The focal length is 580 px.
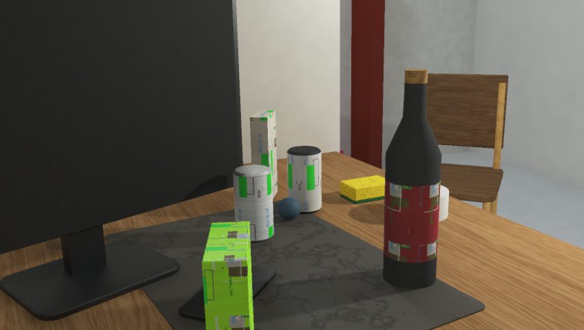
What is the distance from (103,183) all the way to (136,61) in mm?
186

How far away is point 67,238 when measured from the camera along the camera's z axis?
2.756ft

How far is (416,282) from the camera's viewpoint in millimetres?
815

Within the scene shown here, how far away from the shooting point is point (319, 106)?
5.201 feet

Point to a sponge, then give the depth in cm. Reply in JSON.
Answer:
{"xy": [363, 189], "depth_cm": 118.6}

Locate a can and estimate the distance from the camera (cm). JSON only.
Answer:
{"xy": [305, 177], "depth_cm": 110.8}

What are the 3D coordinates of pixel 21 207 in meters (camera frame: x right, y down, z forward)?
(-0.359, 0.057, 0.775)

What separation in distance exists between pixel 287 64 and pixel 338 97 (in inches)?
7.11

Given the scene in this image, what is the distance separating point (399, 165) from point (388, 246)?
12.2cm

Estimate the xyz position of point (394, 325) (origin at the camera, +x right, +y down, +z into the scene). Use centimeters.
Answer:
(12.8, 19.9, 72.4)

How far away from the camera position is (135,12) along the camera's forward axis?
0.85 metres

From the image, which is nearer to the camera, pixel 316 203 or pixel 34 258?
pixel 34 258

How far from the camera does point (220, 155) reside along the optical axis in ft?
3.30

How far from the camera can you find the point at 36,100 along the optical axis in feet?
2.52

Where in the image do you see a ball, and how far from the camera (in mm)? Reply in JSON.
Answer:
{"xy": [288, 208], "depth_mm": 1075}

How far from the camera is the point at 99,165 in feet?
2.78

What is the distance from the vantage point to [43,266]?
35.14 inches

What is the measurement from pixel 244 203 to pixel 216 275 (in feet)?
1.62

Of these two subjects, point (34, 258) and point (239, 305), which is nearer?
point (239, 305)
